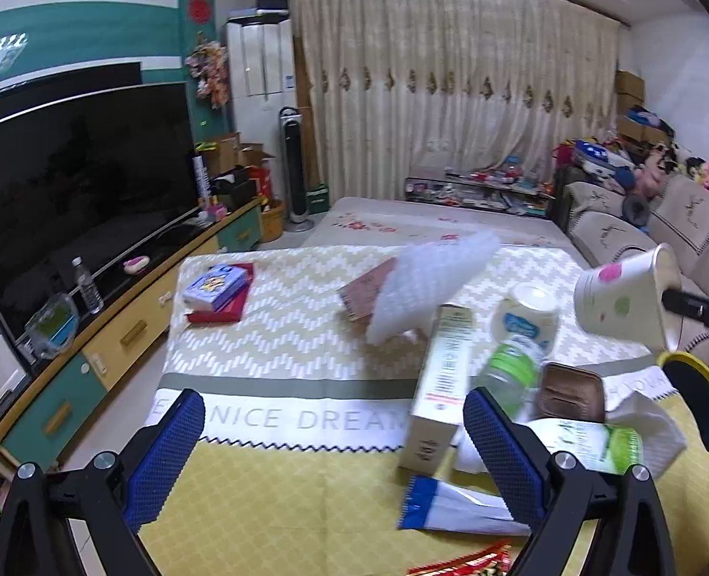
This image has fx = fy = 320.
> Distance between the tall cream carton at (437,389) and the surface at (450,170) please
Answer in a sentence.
Going straight from the tall cream carton at (437,389) to the surface at (450,170) covers 2742 mm.
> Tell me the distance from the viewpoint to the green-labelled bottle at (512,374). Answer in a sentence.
From the look of it, the green-labelled bottle at (512,374) is 219 mm from the camera.
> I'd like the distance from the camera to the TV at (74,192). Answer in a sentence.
The photo places the TV at (74,192) at a depth of 918 mm.
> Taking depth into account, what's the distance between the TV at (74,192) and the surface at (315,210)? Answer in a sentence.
The segment joining the TV at (74,192) and the surface at (315,210) has a length of 1813 mm.
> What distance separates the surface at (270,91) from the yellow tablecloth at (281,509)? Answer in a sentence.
Measured in 3D, the distance from the surface at (270,91) to the yellow tablecloth at (281,509) is 2537 mm.
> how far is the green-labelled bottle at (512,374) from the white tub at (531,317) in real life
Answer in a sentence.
A straight line from the white tub at (531,317) to the green-labelled bottle at (512,374) would be 92 mm long.
